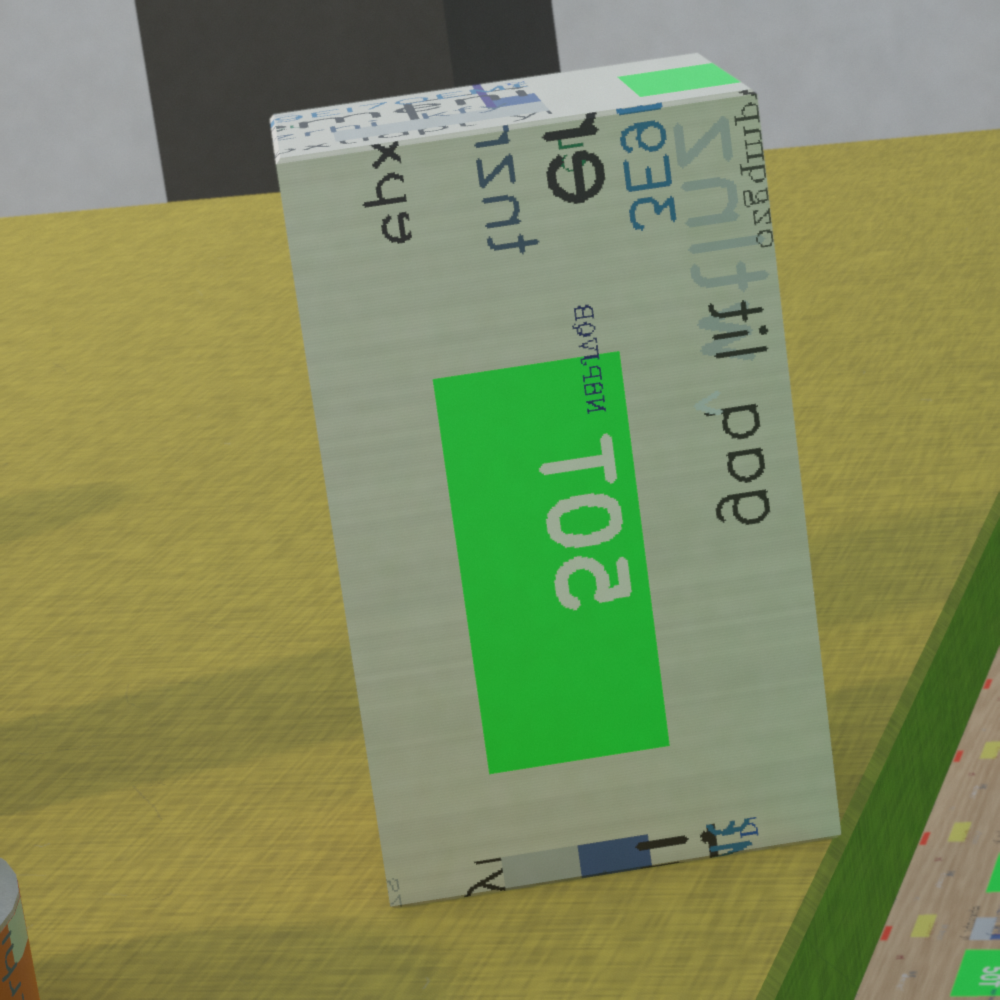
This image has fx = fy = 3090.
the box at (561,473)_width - 80 millimetres
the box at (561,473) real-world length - 143 millimetres
